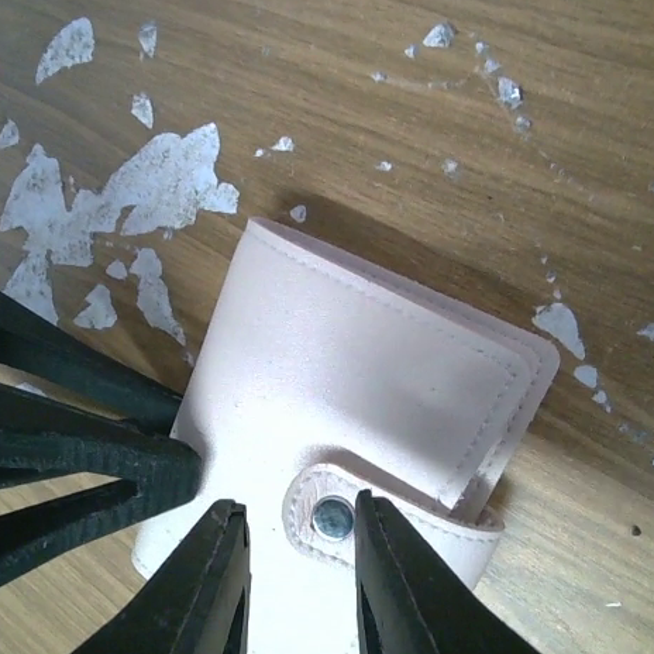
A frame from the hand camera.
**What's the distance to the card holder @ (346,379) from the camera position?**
0.123 m

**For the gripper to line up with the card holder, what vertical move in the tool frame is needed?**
Up: 0.009 m

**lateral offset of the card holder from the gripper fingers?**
Right: 0.010 m

